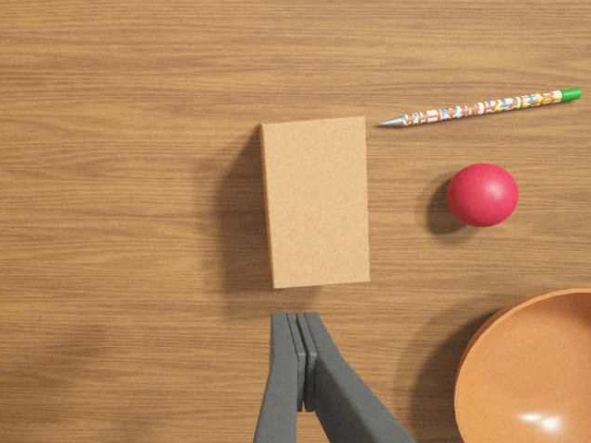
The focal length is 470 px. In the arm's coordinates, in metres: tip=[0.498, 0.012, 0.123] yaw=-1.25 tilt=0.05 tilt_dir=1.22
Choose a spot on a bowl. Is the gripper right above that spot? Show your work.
Bowl: pixel (548, 371)
Where the gripper would land: (274, 244)
Gap right in the picture ≈ 0.215 m
Gap up in the picture ≈ -0.115 m
Picture right, in the arm's axes = (cos(yaw), sin(yaw)) = (cos(-1.25), sin(-1.25)) = (0.315, -0.949)
Picture up, in the arm's axes = (-sin(yaw), cos(yaw)) = (0.949, 0.315)
Move = gap right × picture right + gap up × picture up = 0.215 × (0.315, -0.949) + (-0.115) × (0.949, 0.315) = (-0.041, -0.240) m
New position = tip + move = (0.498, 0.012) + (-0.041, -0.240) = (0.457, -0.228) m
Length of the move = √((-0.041)² + (-0.240)²) = 0.243 m
Lined up (within 0.02 m)? 0.243 ≥ 0.02, so no
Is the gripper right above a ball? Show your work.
Ball: pixel (482, 195)
Where the gripper would land: (274, 244)
Gap right in the picture ≈ 0.131 m
Gap up in the picture ≈ 0.025 m
Picture right, in the arm's axes = (cos(yaw), sin(yaw)) = (cos(-1.25), sin(-1.25)) = (0.315, -0.949)
Picture up, in the arm's axes = (-sin(yaw), cos(yaw)) = (0.949, 0.315)
Move = gap right × picture right + gap up × picture up = 0.131 × (0.315, -0.949) + 0.025 × (0.949, 0.315) = (0.065, -0.116) m
New position = tip + move = (0.498, 0.012) + (0.065, -0.116) = (0.563, -0.104) m
Length of the move = √(0.065² + (-0.116)²) = 0.133 m
Lined up (within 0.02 m)? 0.133 ≥ 0.02, so no
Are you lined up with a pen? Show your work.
Pen: pixel (485, 107)
Where the gripper would land: (274, 244)
Gap right in the picture ≈ 0.141 m
Gap up in the picture ≈ 0.079 m
Picture right, in the arm's axes = (cos(yaw), sin(yaw)) = (cos(-1.25), sin(-1.25)) = (0.315, -0.949)
Picture up, in the arm's axes = (-sin(yaw), cos(yaw)) = (0.949, 0.315)
Move = gap right × picture right + gap up × picture up = 0.141 × (0.315, -0.949) + 0.079 × (0.949, 0.315) = (0.119, -0.109) m
New position = tip + move = (0.498, 0.012) + (0.119, -0.109) = (0.617, -0.097) m
Length of the move = √(0.119² + (-0.109)²) = 0.161 m
Lined up (within 0.02 m)? 0.161 ≥ 0.02, so no
